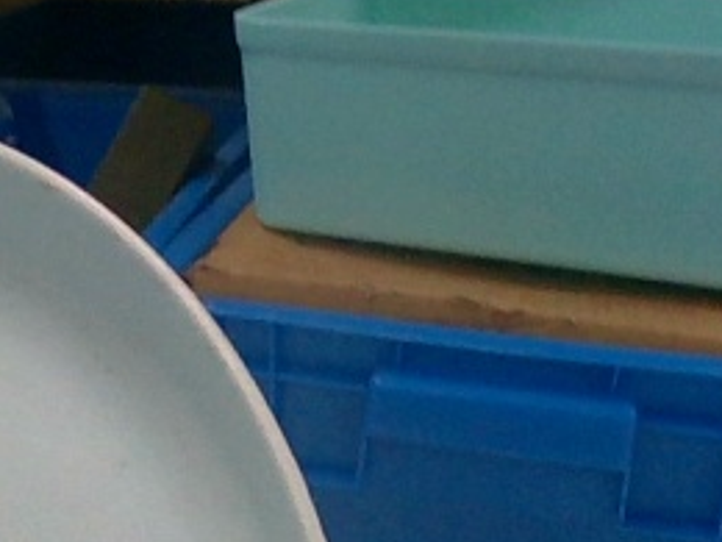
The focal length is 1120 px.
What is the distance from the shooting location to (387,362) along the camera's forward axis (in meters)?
0.454

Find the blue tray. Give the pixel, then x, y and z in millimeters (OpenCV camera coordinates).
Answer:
(498, 537), at (59, 115, 476)

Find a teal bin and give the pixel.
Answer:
(623, 112)

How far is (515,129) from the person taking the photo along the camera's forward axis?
50.1cm

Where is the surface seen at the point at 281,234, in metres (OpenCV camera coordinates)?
(-0.040, -0.017, 0.558)

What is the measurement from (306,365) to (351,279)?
0.070 m

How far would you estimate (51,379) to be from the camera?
0.404 ft

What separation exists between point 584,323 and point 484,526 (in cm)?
9.5

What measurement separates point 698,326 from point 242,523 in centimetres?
40.7

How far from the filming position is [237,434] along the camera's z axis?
0.102m

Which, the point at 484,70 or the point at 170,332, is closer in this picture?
the point at 170,332

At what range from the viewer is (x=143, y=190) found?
621 mm

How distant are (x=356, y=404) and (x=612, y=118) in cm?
15.9

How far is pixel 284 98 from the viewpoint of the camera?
525 millimetres

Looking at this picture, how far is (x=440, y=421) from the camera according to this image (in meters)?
0.446

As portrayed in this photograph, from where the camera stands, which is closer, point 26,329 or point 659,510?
point 26,329

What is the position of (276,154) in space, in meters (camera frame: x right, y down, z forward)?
(-0.041, -0.054, 0.537)

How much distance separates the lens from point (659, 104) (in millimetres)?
484
